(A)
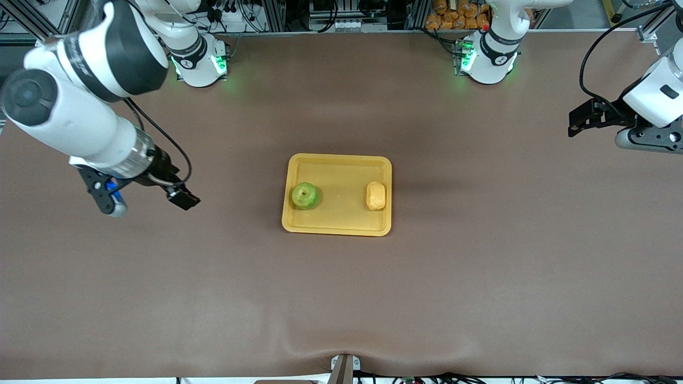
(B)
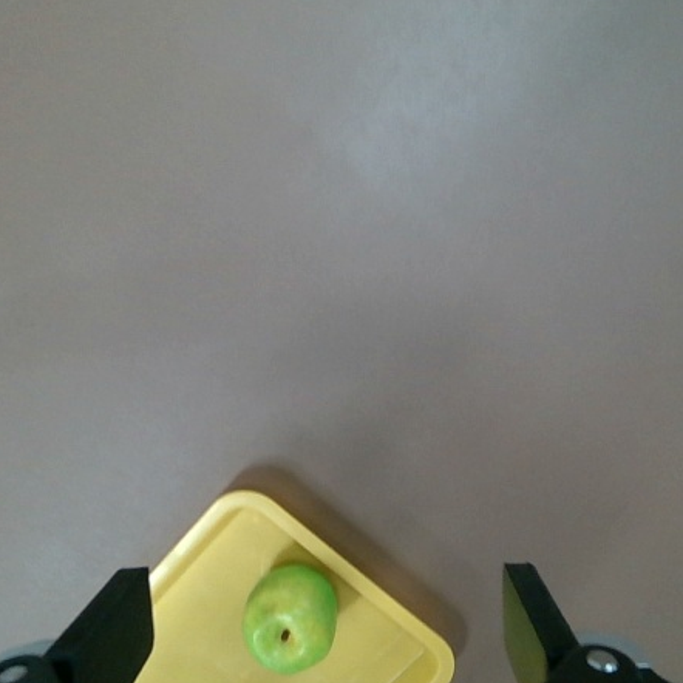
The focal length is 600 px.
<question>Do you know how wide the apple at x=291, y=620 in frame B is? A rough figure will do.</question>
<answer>The real width of the apple at x=291, y=620 in frame B is roughly 75mm.</answer>
